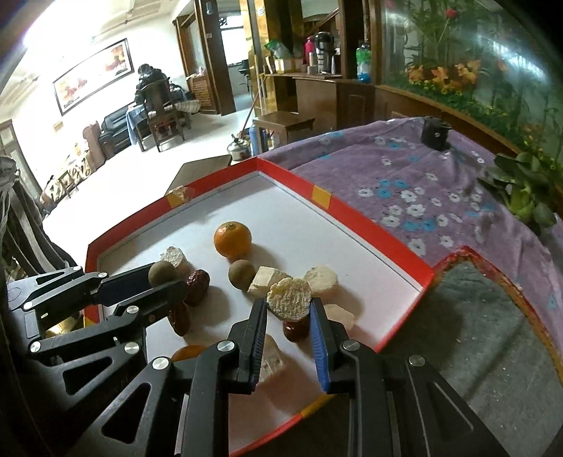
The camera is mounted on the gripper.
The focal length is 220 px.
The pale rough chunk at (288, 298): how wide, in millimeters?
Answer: The real-world width of the pale rough chunk at (288, 298) is close to 24 millimeters.
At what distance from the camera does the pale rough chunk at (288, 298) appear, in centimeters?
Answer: The camera is separated from the pale rough chunk at (288, 298) by 12 centimeters.
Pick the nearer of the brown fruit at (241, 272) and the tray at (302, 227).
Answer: Of the brown fruit at (241, 272) and the tray at (302, 227), the camera is closer to the brown fruit.
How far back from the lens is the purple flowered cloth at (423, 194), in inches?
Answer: In this image, the depth of the purple flowered cloth at (423, 194) is roughly 10 inches.
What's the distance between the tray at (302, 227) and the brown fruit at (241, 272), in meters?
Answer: The actual distance between the tray at (302, 227) and the brown fruit at (241, 272) is close to 0.09 meters.
